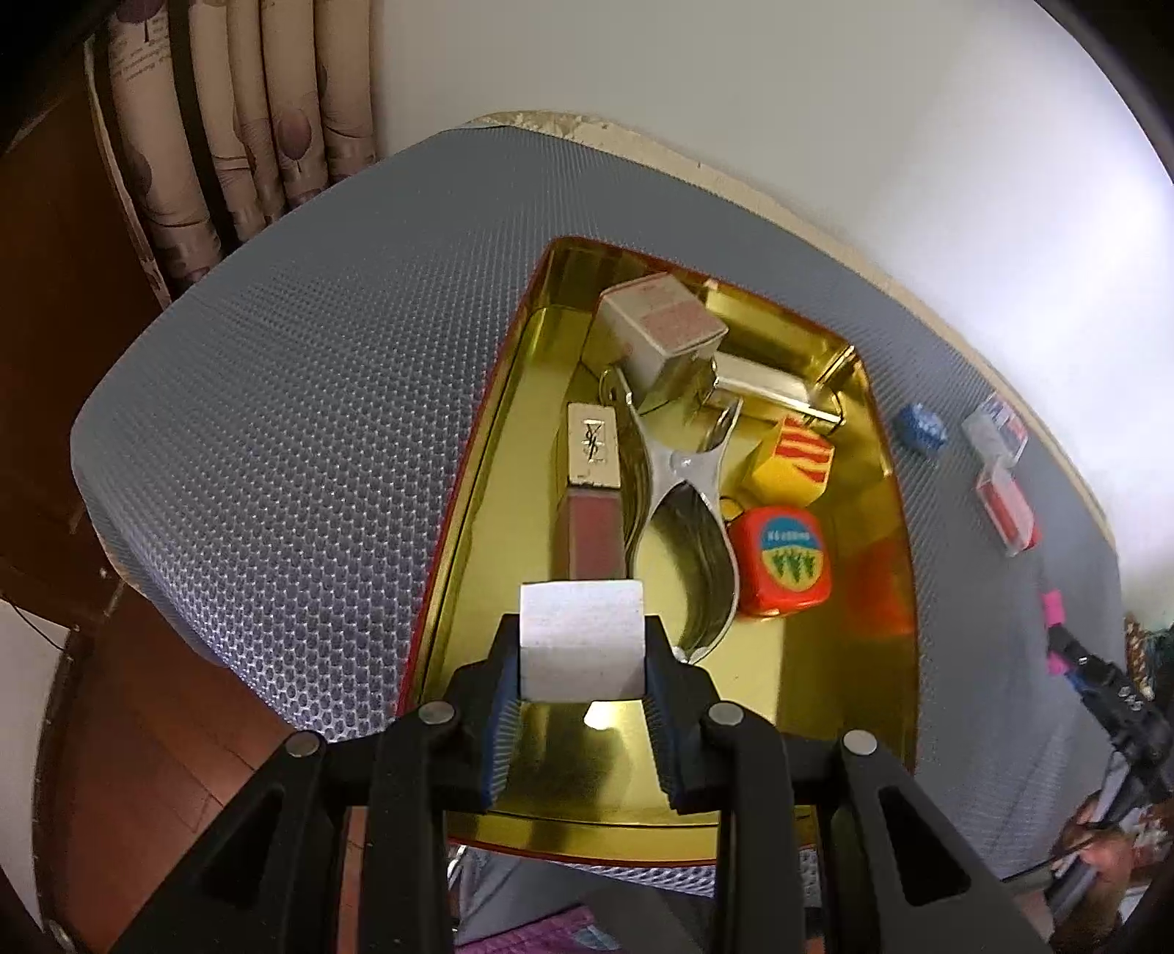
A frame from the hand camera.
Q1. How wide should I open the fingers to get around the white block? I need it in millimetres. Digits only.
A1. 30

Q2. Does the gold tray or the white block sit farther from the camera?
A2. gold tray

